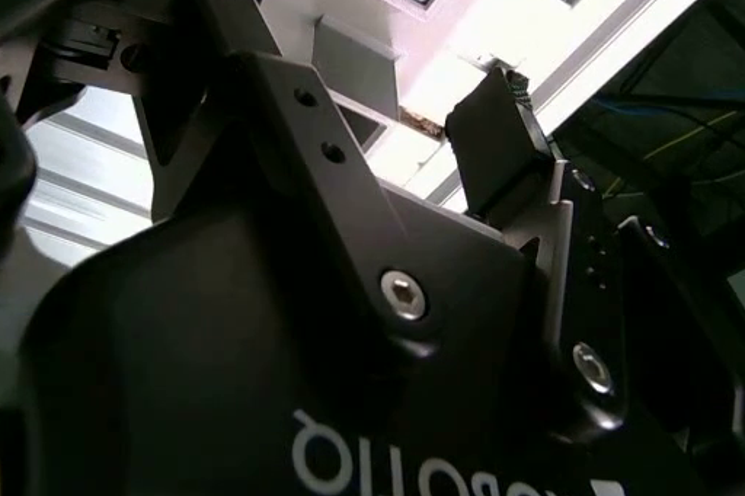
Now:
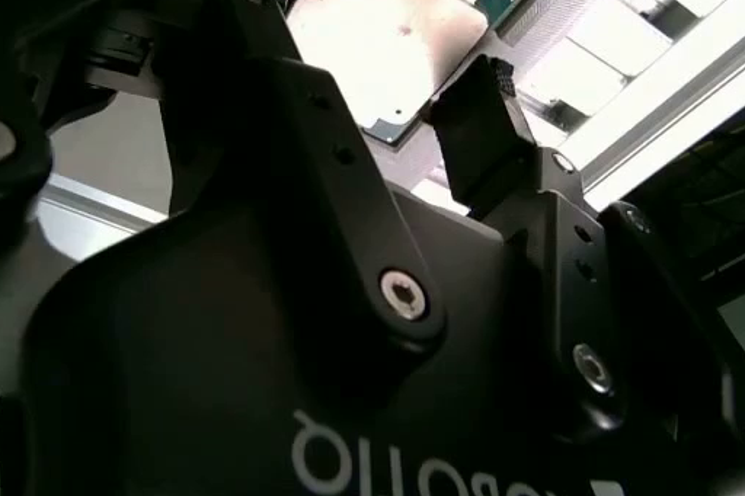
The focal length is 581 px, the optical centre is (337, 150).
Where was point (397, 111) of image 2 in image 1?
out of view
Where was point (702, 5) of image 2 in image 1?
out of view
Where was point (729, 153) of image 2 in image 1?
[742, 128]
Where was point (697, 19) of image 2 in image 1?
out of view
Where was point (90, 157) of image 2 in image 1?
hidden
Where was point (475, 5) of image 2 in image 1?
out of view
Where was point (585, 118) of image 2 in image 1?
out of view
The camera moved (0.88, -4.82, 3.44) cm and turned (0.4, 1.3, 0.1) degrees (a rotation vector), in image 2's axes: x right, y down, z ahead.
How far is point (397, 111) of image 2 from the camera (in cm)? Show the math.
Match in image 1: out of view, so can't triangulate
Depth by eye: about 15.5 cm
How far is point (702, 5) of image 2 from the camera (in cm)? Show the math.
Match in image 1: out of view, so can't triangulate
Depth by eye: about 15.6 cm
